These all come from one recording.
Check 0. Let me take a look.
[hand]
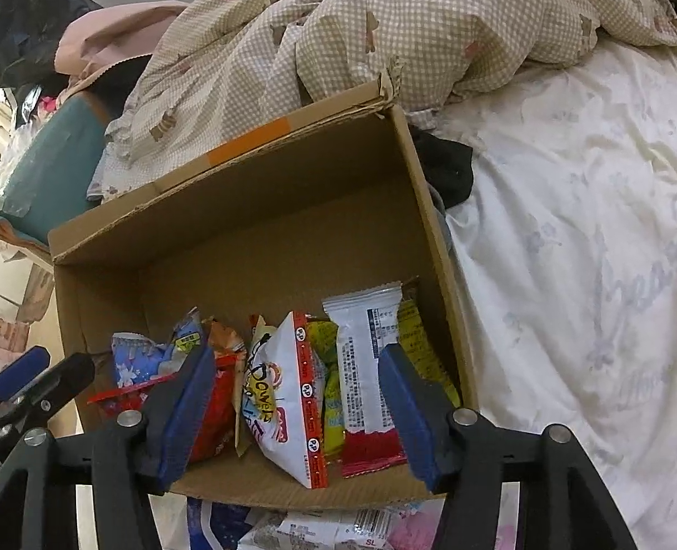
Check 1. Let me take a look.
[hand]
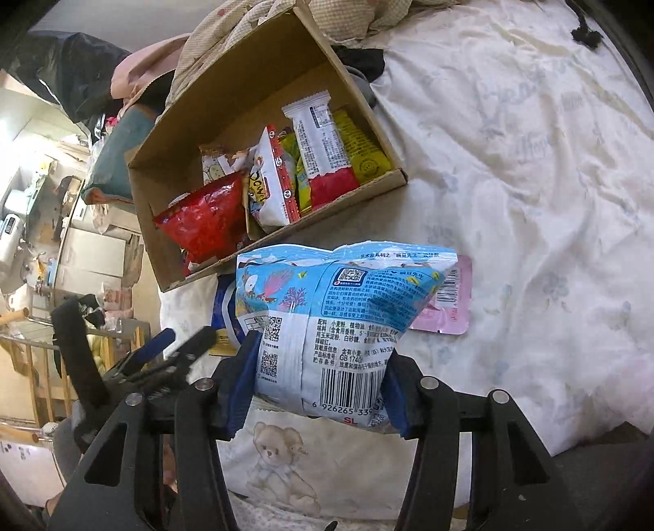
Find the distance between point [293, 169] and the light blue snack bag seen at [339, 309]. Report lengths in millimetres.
approximately 162 mm

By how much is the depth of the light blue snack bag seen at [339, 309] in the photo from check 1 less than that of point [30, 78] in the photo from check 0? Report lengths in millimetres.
449 mm

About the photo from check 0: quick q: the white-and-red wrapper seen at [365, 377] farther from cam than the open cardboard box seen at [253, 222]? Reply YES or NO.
NO

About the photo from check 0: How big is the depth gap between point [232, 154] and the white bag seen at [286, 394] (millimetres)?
approximately 152 mm

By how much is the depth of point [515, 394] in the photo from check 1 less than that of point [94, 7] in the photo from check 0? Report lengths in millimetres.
450 mm

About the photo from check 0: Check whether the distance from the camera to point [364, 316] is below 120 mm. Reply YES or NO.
NO

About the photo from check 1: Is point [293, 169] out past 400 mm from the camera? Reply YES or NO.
NO

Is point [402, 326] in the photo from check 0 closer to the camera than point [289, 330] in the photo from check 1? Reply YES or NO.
NO

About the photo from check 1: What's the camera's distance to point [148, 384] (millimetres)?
approximately 132 mm

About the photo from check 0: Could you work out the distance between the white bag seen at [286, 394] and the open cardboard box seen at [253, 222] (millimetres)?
approximately 138 mm

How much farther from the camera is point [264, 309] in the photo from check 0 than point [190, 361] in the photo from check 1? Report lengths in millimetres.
96 mm

